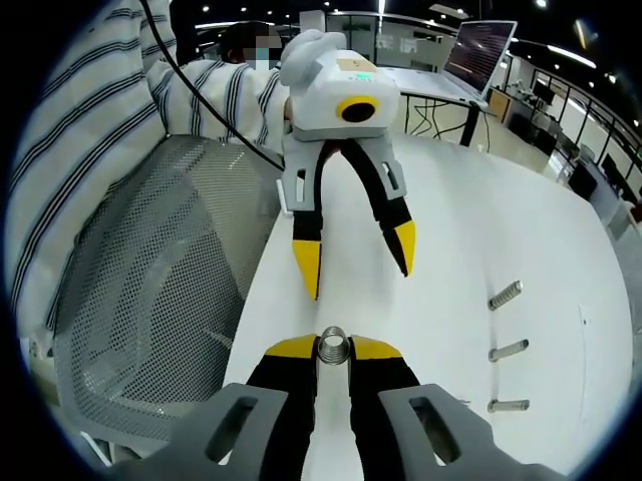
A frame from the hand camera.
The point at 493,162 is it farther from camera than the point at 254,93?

Yes

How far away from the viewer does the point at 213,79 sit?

16.7 centimeters

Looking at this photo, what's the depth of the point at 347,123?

13.0 centimeters

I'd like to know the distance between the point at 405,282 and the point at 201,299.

23.9 centimeters

